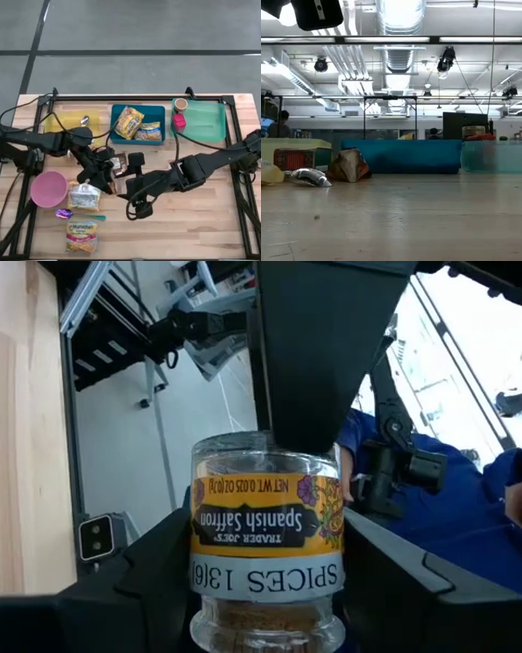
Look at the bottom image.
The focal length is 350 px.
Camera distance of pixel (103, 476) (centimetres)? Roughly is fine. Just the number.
168

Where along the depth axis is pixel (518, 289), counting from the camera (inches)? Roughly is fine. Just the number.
5

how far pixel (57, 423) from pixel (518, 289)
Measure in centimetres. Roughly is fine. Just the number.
45

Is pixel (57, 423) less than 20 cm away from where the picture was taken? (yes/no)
no

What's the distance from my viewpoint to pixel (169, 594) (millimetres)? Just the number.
70

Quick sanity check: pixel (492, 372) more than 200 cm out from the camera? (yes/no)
yes

